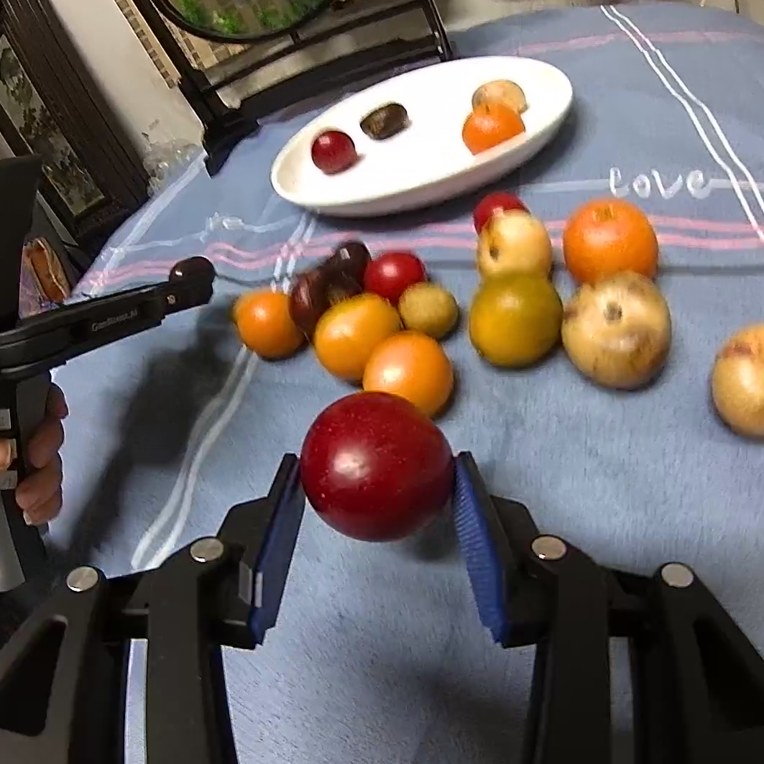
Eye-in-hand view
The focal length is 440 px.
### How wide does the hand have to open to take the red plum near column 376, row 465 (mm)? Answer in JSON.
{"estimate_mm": 39}

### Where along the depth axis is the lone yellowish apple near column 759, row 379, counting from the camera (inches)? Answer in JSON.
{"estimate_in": 4.2}

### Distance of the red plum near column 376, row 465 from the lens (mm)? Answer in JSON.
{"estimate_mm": 100}

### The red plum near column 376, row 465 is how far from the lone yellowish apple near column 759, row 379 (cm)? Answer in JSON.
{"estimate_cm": 12.9}

